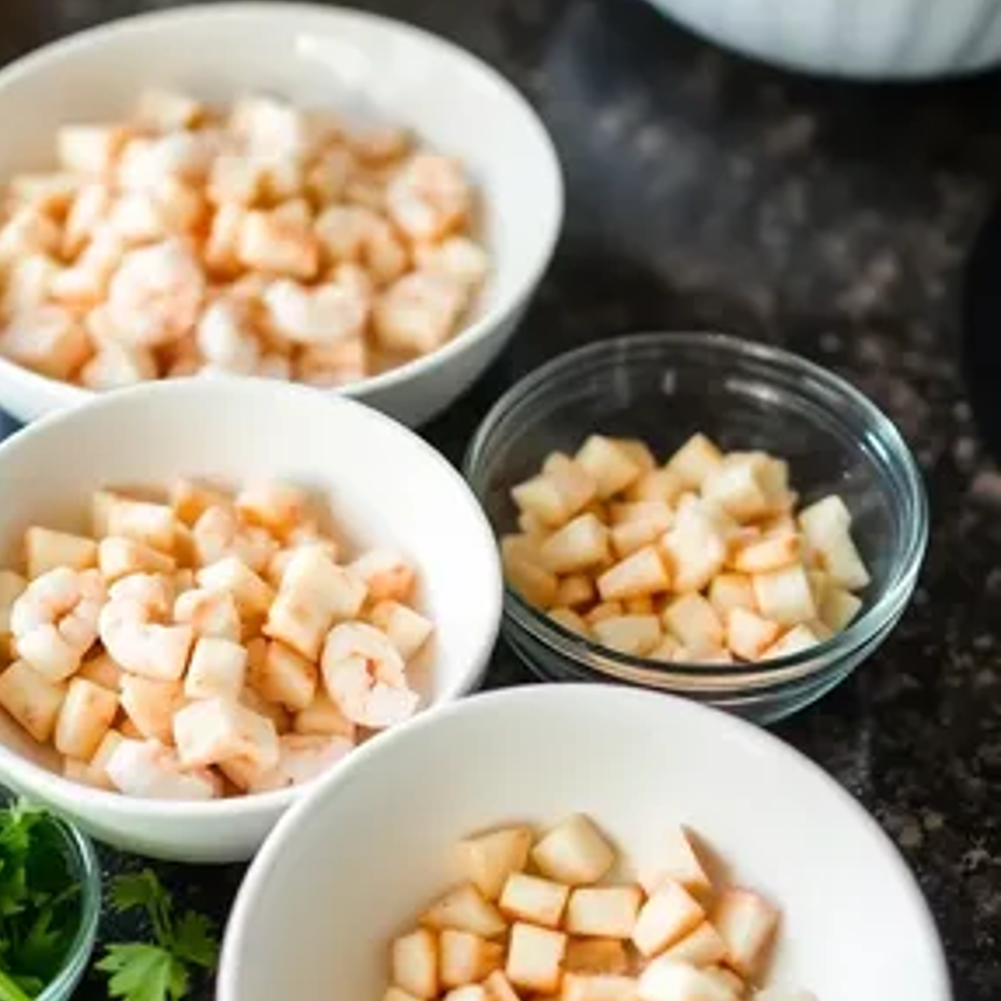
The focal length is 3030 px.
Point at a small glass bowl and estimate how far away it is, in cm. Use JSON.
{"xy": [734, 423], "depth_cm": 80.0}
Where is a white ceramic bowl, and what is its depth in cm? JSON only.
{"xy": [636, 800], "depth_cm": 68.0}
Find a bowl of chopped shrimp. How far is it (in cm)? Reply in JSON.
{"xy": [231, 214], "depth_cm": 78.8}
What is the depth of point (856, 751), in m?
0.739
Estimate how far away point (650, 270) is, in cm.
85.5
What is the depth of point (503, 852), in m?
0.677
